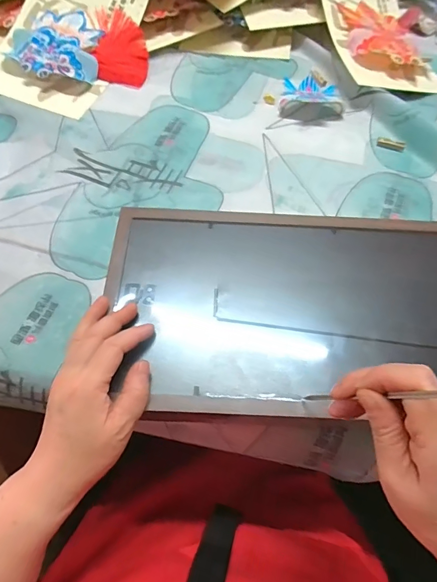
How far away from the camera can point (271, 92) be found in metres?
0.566

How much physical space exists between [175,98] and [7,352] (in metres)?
0.403

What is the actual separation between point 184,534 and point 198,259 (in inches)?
11.41

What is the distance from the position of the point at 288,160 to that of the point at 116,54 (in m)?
0.306

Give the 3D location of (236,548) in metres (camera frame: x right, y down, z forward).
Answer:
(0.017, 0.252, 0.379)

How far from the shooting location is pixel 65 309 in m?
0.387

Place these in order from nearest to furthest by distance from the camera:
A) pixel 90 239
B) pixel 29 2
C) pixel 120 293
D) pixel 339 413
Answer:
1. pixel 339 413
2. pixel 120 293
3. pixel 90 239
4. pixel 29 2

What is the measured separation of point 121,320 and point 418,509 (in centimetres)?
23.9

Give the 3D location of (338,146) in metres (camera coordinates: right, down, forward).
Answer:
(0.158, -0.191, 0.514)

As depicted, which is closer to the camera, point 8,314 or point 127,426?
point 127,426

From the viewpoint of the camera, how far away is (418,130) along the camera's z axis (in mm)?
501

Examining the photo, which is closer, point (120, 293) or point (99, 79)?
point (120, 293)

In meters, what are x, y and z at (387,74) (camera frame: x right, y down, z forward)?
(0.249, -0.319, 0.571)

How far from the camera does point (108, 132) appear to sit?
512mm

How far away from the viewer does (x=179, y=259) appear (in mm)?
374

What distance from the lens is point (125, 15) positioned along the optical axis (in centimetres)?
57.9

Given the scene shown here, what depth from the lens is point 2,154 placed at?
491 millimetres

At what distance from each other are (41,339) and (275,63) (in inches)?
20.75

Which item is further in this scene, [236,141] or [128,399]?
[236,141]

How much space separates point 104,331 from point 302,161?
33.8 centimetres

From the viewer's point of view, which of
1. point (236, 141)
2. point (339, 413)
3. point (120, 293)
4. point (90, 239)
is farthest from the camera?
point (236, 141)

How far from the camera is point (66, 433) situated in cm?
27.0

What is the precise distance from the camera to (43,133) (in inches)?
20.07
